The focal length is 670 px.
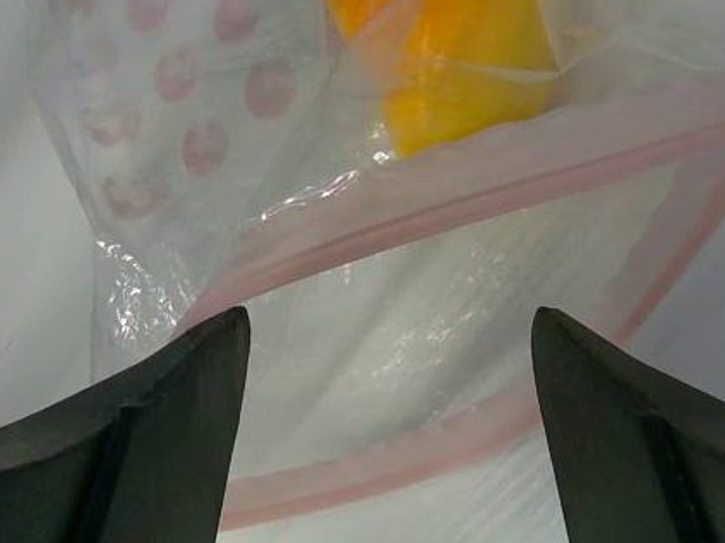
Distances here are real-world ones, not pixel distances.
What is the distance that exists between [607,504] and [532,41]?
0.14 meters

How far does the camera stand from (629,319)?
18.9 cm

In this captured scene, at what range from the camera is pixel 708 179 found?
7.06 inches

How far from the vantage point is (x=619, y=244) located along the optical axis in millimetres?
191

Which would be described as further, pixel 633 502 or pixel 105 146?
pixel 105 146

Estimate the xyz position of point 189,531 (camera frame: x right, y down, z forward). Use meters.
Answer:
(-0.028, 0.042, 0.111)

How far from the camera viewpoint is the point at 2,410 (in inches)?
13.70

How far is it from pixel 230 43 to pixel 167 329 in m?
0.12

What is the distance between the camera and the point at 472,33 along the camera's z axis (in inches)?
7.18

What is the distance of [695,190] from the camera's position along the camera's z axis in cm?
18.1

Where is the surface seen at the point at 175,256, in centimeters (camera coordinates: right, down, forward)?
(-7.9, -0.7, 28.8)

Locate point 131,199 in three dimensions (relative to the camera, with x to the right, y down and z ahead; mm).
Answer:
(-104, -33, 306)

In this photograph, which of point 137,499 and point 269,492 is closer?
point 137,499

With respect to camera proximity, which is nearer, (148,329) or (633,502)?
(633,502)

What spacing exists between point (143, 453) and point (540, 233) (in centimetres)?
14.5

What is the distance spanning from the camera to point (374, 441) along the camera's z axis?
0.23 m

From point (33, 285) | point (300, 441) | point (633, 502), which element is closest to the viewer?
point (633, 502)

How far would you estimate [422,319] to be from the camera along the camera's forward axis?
224 millimetres

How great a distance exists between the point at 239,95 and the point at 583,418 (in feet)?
0.69

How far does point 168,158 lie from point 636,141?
0.20 metres

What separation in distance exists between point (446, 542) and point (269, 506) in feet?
0.23

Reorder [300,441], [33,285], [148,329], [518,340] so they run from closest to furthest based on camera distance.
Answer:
[518,340] < [300,441] < [148,329] < [33,285]

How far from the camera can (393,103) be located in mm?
191
